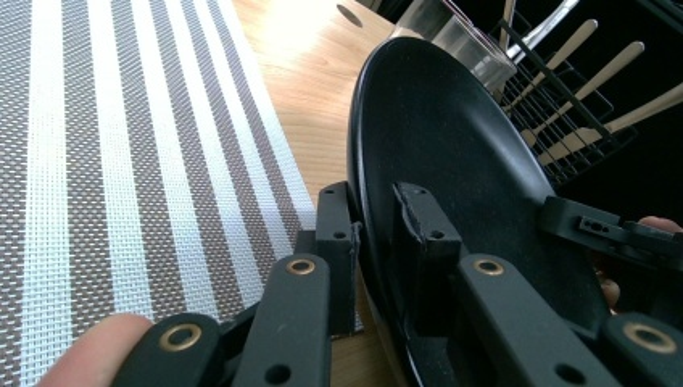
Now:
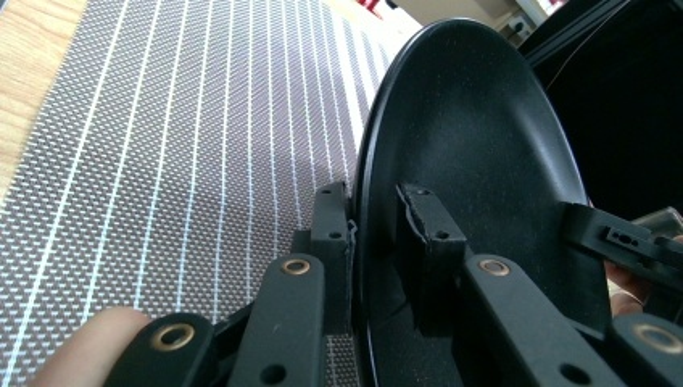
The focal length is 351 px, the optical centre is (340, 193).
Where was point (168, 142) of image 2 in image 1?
out of view
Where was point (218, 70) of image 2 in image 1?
out of view
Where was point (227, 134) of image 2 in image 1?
out of view
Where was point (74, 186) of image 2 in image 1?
out of view
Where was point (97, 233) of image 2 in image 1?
out of view
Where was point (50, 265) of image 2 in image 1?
out of view
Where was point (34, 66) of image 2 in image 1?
out of view
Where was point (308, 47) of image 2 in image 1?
out of view
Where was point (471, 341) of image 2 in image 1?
on the gripper
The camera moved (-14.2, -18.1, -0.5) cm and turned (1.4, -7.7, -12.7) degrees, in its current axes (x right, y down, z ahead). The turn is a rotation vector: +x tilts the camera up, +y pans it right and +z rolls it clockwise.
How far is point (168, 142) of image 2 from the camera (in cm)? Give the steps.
In image 1: out of view, so can't triangulate
Depth ≈ 14.5 cm
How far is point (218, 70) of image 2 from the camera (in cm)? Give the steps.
In image 1: out of view, so can't triangulate
Depth ≈ 18.4 cm
